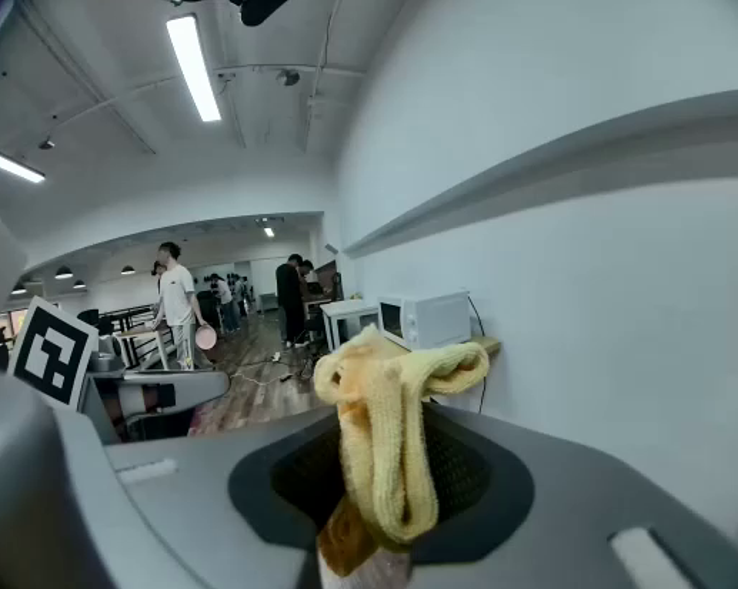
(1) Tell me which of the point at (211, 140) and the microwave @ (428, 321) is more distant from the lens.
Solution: The point at (211, 140)
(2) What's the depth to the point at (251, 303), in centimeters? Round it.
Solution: 492 cm
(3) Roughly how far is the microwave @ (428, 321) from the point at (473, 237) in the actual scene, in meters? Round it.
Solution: 0.54 m
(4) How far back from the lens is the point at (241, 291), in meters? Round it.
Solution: 4.84 m
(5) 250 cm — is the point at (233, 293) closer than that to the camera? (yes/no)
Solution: No
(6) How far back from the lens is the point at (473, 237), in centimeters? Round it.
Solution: 105 cm
